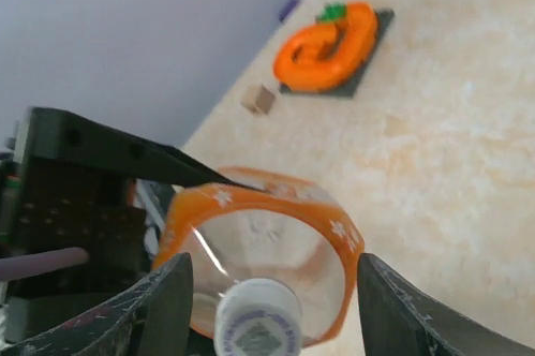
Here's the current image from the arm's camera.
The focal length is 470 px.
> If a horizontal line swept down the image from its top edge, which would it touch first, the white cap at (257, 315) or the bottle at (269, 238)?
the bottle
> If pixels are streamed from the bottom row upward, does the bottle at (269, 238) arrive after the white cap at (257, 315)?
yes
